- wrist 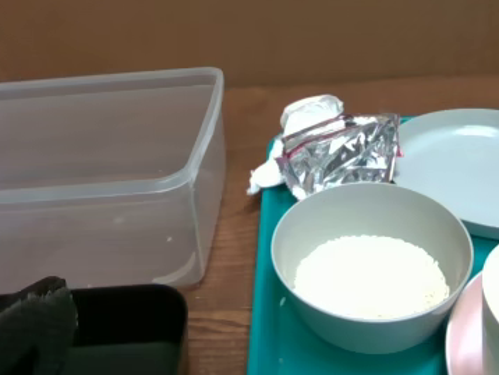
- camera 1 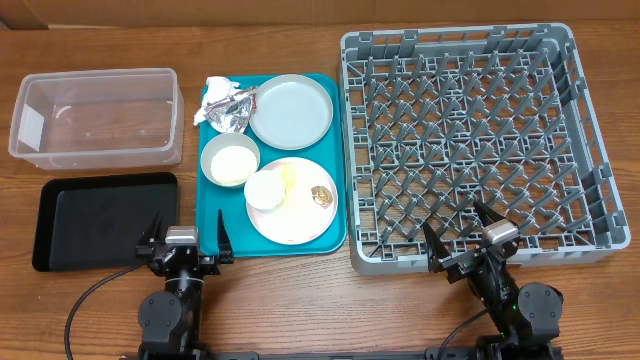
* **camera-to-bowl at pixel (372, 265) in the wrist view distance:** 0.305 m
